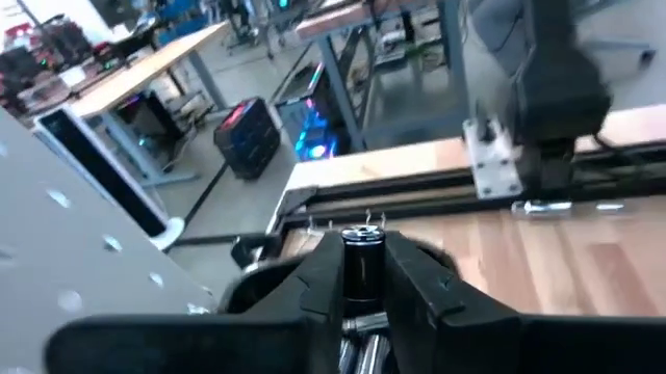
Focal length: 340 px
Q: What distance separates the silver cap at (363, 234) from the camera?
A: roughly 103 millimeters
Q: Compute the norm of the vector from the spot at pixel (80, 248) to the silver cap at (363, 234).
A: roughly 103 millimeters
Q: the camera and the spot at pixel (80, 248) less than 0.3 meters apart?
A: yes
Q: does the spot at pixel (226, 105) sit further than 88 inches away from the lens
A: yes
